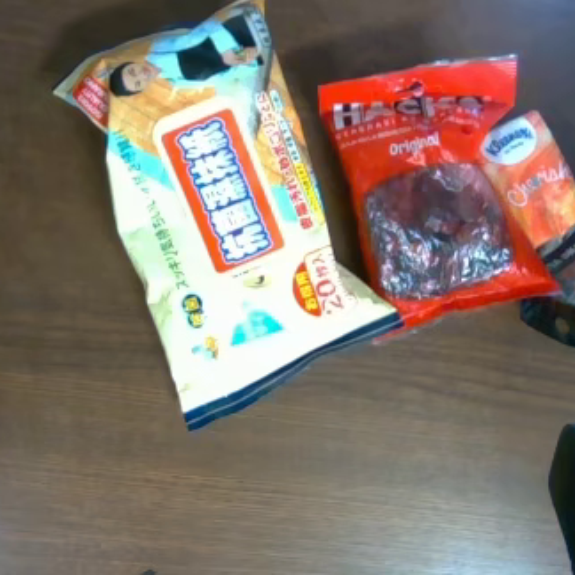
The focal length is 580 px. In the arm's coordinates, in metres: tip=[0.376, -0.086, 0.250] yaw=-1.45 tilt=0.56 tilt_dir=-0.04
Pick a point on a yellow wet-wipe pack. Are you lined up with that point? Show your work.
Yellow wet-wipe pack: at (258, 302)
Where the gripper would land: (229, 353)
Offset right in the image: about 0.016 m
Offset up in the image: about 0.029 m
Image right, in the arm's axes = (cos(yaw), sin(yaw)) = (cos(-1.45), sin(-1.45)) = (0.121, -0.993)
Image up, in the arm's axes = (-sin(yaw), cos(yaw)) = (0.993, 0.121)
Move = offset right * image right + offset up * image up = 0.016 * (0.121, -0.993) + 0.029 * (0.993, 0.121) = (0.031, -0.012) m
Goal = tip + move = (0.376, -0.086) + (0.031, -0.012) = (0.407, -0.098) m
Length of the move = sqrt(0.031^2 + (-0.012)^2) = 0.033 m
Lined up (within 0.02 m)? 0.033 >= 0.02, so no
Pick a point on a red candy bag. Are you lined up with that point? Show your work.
Red candy bag: at (455, 261)
Where the gripper would land: (229, 353)
Offset right in the image: about 0.125 m
Offset up in the image: about 0.053 m
Image right, in the arm's axes = (cos(yaw), sin(yaw)) = (cos(-1.45), sin(-1.45)) = (0.121, -0.993)
Image up, in the arm's axes = (-sin(yaw), cos(yaw)) = (0.993, 0.121)
Move = offset right * image right + offset up * image up = 0.125 * (0.121, -0.993) + 0.053 * (0.993, 0.121) = (0.068, -0.118) m
Goal = tip + move = (0.376, -0.086) + (0.068, -0.118) = (0.444, -0.204) m
Length of the move = sqrt(0.068^2 + (-0.118)^2) = 0.136 m
Lined up (within 0.02 m)? 0.136 >= 0.02, so no
